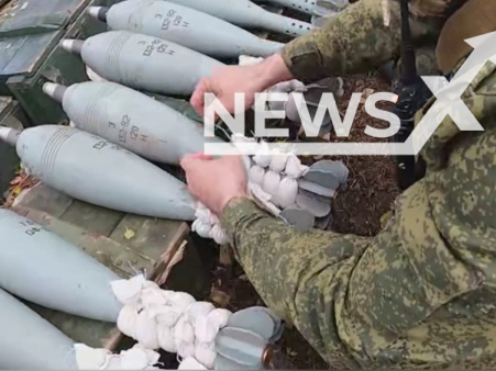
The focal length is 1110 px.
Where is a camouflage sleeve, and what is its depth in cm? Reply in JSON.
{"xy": [346, 43], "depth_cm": 220.8}
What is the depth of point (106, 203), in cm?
218.3
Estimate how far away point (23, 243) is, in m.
2.048
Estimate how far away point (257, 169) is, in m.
2.209
